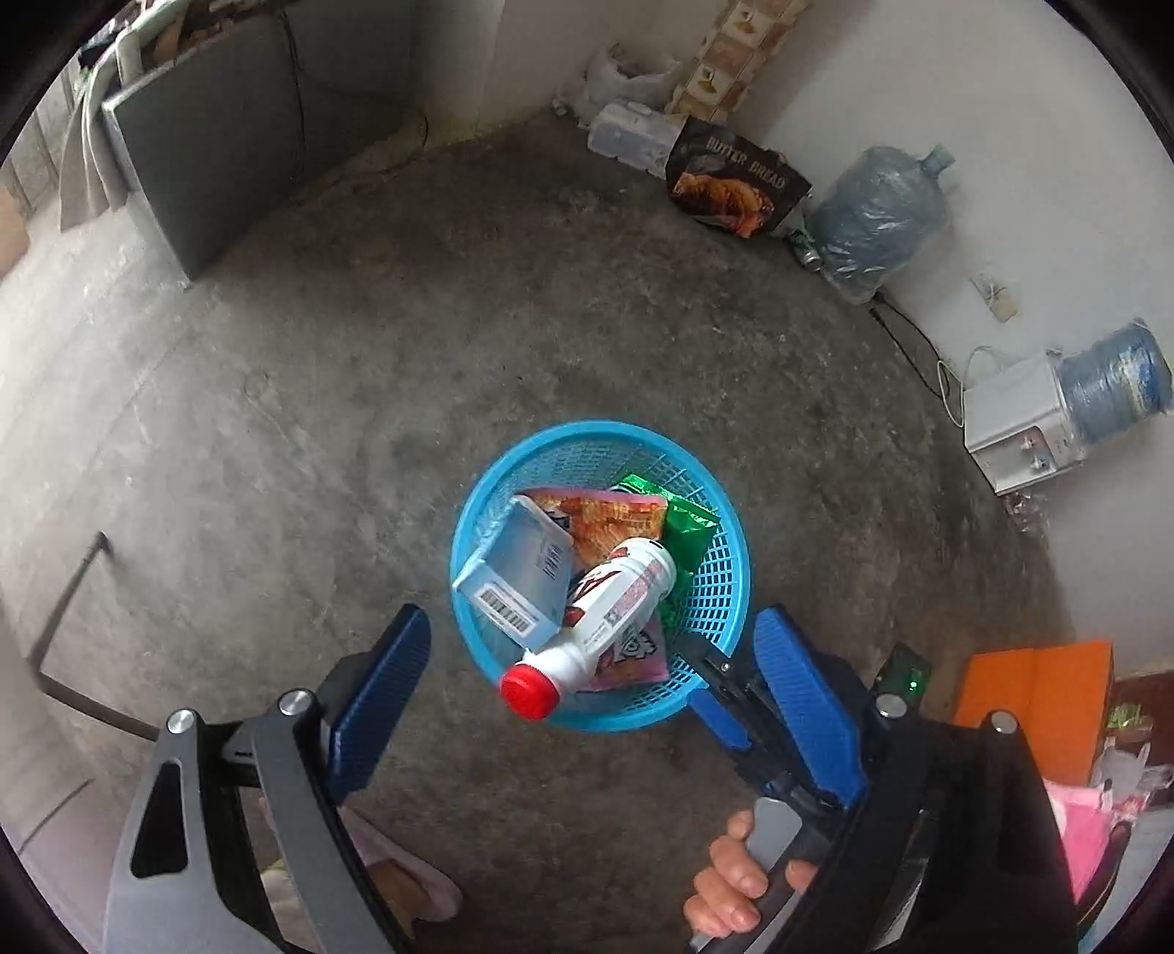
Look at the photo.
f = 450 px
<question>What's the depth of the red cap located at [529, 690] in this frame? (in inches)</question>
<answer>10.9 inches</answer>
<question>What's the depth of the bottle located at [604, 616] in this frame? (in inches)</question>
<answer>13.2 inches</answer>
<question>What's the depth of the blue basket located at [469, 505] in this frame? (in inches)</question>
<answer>12.8 inches</answer>
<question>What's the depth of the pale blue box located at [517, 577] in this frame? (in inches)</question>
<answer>12.4 inches</answer>
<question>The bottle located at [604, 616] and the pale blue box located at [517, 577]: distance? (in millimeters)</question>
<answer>75 millimeters</answer>
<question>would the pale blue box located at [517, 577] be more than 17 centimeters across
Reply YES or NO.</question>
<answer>NO</answer>
